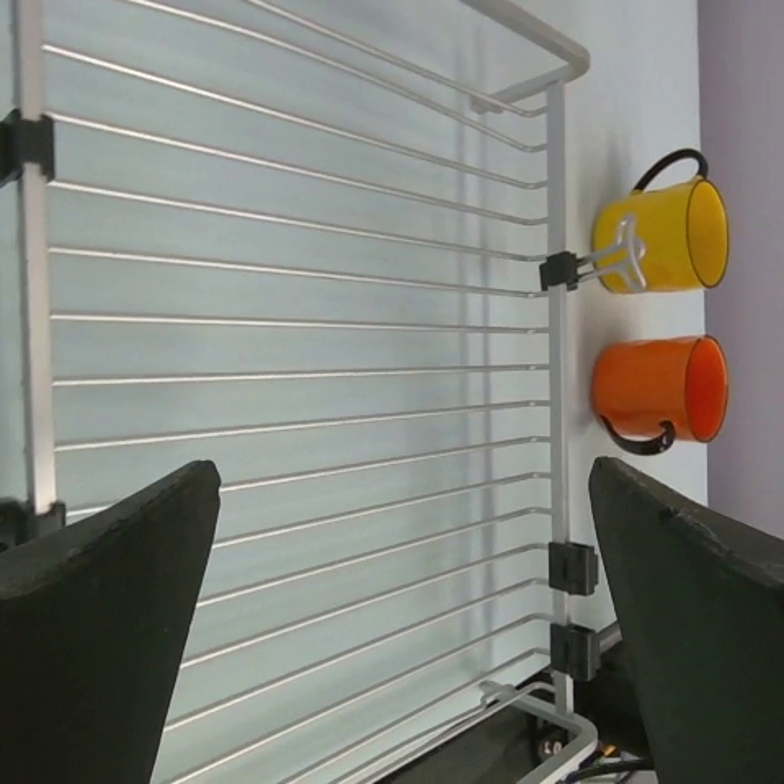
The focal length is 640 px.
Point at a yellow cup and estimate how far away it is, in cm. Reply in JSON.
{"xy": [678, 219], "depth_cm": 49.2}
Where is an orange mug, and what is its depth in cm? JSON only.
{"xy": [660, 391], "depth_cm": 50.5}
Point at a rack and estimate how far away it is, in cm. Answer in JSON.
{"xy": [291, 229], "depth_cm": 34.2}
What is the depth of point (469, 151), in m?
0.439
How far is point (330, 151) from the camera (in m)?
0.358
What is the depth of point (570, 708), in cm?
41.0
